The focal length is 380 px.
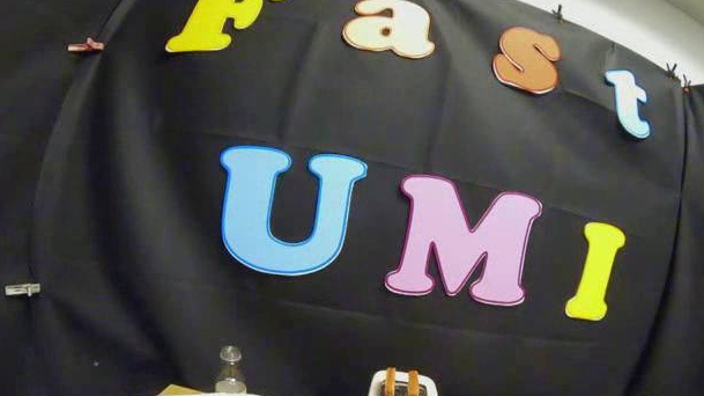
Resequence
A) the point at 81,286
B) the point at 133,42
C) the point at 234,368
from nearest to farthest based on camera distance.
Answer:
the point at 234,368 < the point at 81,286 < the point at 133,42

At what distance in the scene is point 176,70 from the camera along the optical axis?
840 millimetres

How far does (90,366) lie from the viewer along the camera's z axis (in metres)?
0.670

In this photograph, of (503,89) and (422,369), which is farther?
(503,89)

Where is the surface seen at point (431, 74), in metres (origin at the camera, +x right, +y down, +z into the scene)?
(0.189, -0.355, 0.863)

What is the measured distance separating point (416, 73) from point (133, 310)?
0.944m

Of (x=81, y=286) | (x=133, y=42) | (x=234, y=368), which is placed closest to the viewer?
(x=234, y=368)

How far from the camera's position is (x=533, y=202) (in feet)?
2.662

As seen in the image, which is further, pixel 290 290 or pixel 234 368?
pixel 290 290

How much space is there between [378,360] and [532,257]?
453mm

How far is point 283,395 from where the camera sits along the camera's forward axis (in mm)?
727

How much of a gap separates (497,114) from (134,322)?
1.061 metres

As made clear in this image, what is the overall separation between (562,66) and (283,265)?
0.943 meters

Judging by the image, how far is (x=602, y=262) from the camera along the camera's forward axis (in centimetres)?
77.4

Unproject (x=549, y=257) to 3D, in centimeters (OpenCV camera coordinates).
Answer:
(47.3, 14.3, 78.6)

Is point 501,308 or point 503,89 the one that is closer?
point 501,308

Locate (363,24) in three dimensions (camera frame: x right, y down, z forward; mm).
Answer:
(23, -523, 878)

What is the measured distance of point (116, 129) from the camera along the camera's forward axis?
2.547 ft

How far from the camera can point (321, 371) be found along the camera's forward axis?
74.1 cm

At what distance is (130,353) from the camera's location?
0.722 m

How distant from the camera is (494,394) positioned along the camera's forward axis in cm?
71.7

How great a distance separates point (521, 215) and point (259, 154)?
0.626 meters

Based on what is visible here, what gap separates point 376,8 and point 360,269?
77.2 centimetres
